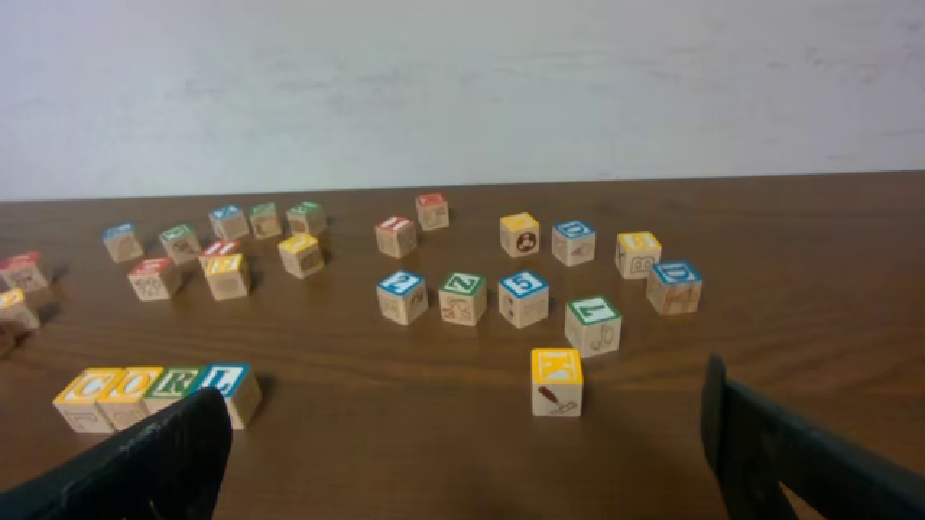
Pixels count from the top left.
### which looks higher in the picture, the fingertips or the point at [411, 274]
the point at [411, 274]

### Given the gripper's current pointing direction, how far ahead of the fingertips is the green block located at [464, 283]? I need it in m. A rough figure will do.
0.26 metres

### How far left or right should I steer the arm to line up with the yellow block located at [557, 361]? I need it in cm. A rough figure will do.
6 centimetres right

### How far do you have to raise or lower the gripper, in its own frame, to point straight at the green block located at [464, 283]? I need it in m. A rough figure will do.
0.10 metres down

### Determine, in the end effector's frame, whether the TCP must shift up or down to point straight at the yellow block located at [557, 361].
down

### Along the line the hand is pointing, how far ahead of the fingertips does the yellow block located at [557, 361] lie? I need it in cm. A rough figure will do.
17 centimetres

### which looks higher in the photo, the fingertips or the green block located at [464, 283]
the green block located at [464, 283]

